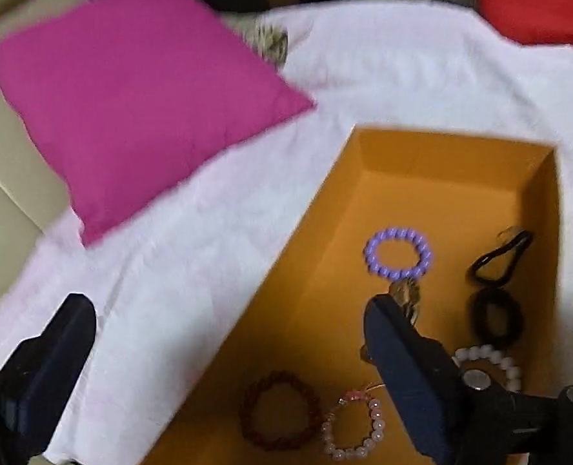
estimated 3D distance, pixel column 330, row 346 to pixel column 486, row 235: 165 mm
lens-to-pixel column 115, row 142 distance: 455 mm
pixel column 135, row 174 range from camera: 467 mm
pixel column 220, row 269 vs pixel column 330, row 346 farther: pixel column 220, row 269
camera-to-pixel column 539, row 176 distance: 305 mm
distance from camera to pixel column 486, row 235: 318 mm
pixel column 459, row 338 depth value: 264 mm
